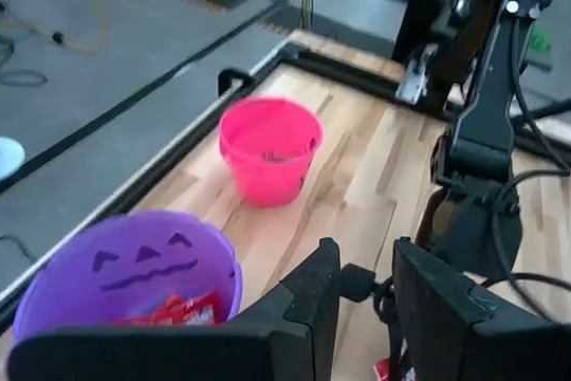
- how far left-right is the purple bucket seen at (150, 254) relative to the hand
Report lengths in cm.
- left by 22cm
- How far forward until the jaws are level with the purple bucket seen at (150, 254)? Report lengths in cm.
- roughly 24cm
